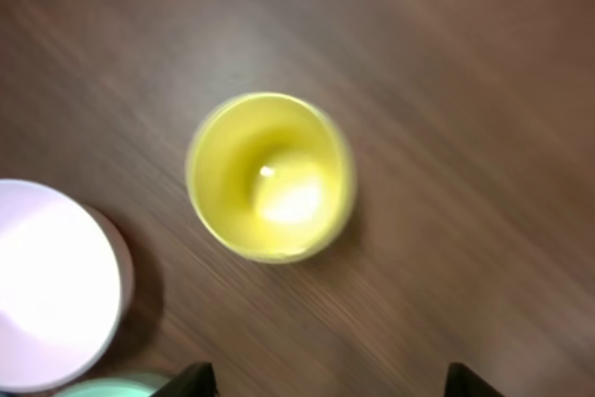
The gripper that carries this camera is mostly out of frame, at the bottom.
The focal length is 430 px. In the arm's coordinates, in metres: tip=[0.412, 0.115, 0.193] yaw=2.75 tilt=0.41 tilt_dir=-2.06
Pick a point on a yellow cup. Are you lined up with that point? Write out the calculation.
Yellow cup: at (269, 165)
Going straight down, the gripper lands at: (317, 267)
Offset right in the image ≈ -0.033 m
Offset up in the image ≈ 0.070 m
Image right, in the arm's axes = (cos(yaw), sin(yaw)) = (cos(2.75), sin(2.75)) = (-0.924, 0.382)
Image up, in the arm's axes = (-sin(yaw), cos(yaw)) = (-0.382, -0.924)
Move = offset right × image right + offset up × image up = -0.033 × (-0.924, 0.382) + 0.070 × (-0.382, -0.924) = (0.004, -0.077) m
New position = tip + move = (0.412, 0.115) + (0.004, -0.077) = (0.416, 0.038) m
Length of the move = √(0.004² + (-0.077)²) = 0.077 m
Lined up (within 0.02 m)? 0.077 ≥ 0.02, so no
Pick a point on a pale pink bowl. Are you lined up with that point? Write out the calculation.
Pale pink bowl: at (23, 265)
Going straight down, the gripper lands at: (317, 267)
Offset right in the image ≈ -0.198 m
Offset up in the image ≈ 0.000 m
Image right, in the arm's axes = (cos(yaw), sin(yaw)) = (cos(2.75), sin(2.75)) = (-0.924, 0.382)
Image up, in the arm's axes = (-sin(yaw), cos(yaw)) = (-0.382, -0.924)
Move = offset right × image right + offset up × image up = -0.198 × (-0.924, 0.382) + 0.000 × (-0.382, -0.924) = (0.183, -0.076) m
New position = tip + move = (0.412, 0.115) + (0.183, -0.076) = (0.595, 0.039) m
Length of the move = √(0.183² + (-0.076)²) = 0.198 m
Lined up (within 0.02 m)? 0.198 ≥ 0.02, so no
